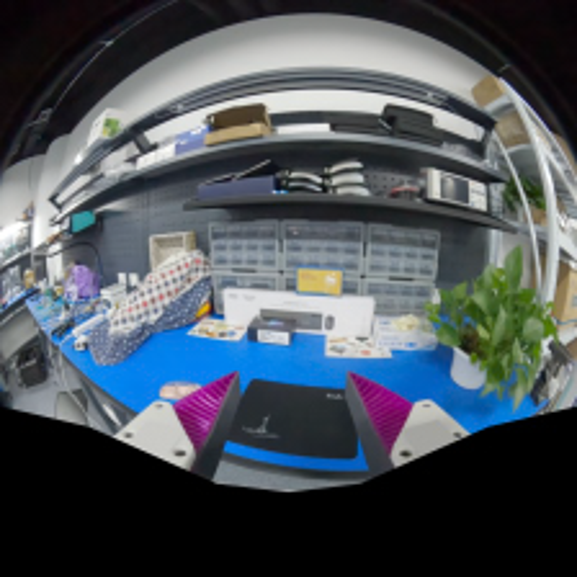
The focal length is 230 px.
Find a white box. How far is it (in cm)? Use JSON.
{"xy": [346, 315], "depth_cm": 74.7}
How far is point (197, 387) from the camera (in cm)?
47.3
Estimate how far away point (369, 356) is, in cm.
63.6
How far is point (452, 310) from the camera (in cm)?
51.7
